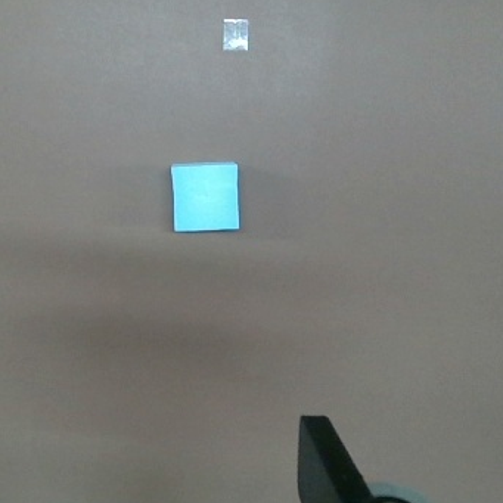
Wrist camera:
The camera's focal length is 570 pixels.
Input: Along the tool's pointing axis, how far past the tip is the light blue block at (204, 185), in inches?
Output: 14.7
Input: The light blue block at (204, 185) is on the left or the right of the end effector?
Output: right
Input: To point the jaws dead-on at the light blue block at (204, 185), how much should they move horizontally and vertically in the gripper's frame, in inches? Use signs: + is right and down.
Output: [1.7, -2.1]
